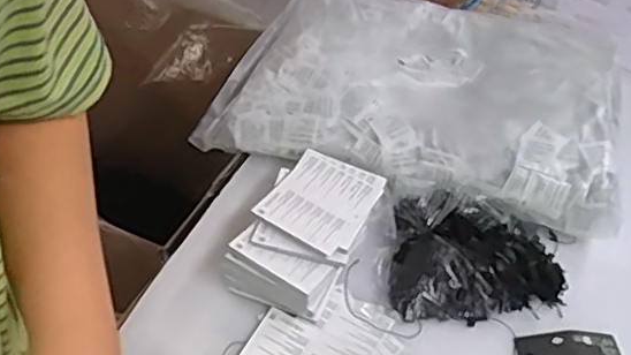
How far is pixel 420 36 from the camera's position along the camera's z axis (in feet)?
2.746

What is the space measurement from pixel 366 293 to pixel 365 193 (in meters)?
0.097

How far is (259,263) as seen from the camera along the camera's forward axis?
0.612m

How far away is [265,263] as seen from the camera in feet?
2.008

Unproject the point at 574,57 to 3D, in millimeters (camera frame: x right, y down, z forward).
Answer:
(346, -160, 861)

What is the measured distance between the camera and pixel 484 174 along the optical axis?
0.692 meters

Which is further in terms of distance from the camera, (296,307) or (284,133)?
(284,133)

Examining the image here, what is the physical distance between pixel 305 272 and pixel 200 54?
73.6cm

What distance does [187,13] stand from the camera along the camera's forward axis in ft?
4.044

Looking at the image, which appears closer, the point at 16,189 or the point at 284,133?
the point at 16,189

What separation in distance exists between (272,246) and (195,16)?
728 millimetres

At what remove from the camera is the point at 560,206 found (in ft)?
2.247

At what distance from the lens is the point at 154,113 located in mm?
1286

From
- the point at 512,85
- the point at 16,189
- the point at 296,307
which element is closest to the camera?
the point at 16,189

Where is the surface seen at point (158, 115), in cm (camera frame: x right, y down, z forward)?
(-30.1, -12.1, 128.4)

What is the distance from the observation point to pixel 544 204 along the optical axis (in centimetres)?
68.5

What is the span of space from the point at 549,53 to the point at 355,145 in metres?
0.330

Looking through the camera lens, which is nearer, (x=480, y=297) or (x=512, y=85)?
(x=480, y=297)

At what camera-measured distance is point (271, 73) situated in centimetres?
78.7

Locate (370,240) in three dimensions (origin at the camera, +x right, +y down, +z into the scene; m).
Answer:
(0.057, 0.062, 0.682)

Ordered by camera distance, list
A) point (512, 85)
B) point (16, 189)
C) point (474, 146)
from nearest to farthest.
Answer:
point (16, 189)
point (474, 146)
point (512, 85)

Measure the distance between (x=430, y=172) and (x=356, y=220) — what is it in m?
0.112

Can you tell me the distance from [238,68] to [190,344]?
1.199 ft
